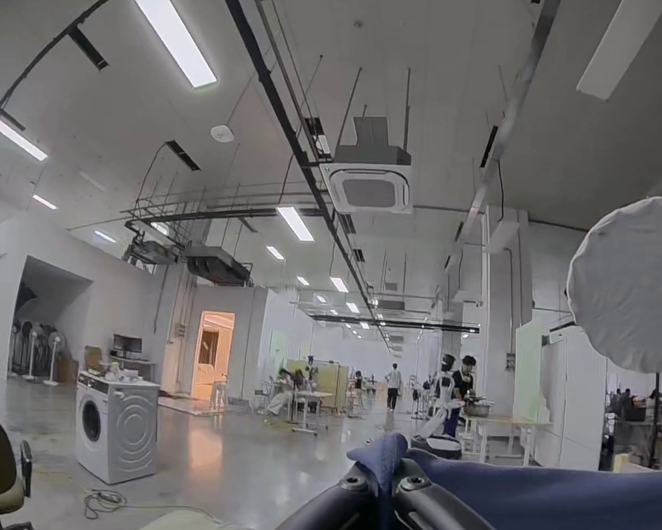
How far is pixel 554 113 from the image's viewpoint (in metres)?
3.726

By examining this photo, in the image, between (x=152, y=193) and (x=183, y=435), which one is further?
(x=152, y=193)

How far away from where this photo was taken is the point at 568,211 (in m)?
5.677

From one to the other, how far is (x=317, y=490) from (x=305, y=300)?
5.930 metres

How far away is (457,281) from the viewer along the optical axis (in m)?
7.672

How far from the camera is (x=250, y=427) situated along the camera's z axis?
4.937m

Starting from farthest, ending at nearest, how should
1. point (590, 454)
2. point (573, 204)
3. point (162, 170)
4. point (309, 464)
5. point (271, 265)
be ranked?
point (271, 265), point (162, 170), point (573, 204), point (309, 464), point (590, 454)

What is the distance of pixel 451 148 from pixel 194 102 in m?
4.628

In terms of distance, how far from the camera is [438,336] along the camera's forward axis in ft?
23.834

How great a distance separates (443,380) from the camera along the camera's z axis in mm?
3781

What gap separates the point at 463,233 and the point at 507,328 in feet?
7.255

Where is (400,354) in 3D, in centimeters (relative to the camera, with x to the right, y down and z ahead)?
(171.6, 220.9, 739.0)

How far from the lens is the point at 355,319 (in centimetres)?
781.3

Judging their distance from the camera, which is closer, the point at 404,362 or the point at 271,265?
the point at 404,362

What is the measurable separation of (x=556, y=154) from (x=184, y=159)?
7.401 metres

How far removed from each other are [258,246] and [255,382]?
3545 millimetres

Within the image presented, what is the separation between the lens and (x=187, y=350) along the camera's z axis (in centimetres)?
713.0

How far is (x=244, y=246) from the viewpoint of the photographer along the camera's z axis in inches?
318.03

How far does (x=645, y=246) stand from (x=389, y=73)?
4.278 meters

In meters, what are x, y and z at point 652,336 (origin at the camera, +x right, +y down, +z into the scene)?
(1.363, 0.228, 0.813)

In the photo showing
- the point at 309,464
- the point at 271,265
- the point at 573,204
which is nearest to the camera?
the point at 309,464

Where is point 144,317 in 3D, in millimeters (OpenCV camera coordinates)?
(-4686, 1072, 6922)

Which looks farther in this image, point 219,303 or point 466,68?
point 219,303
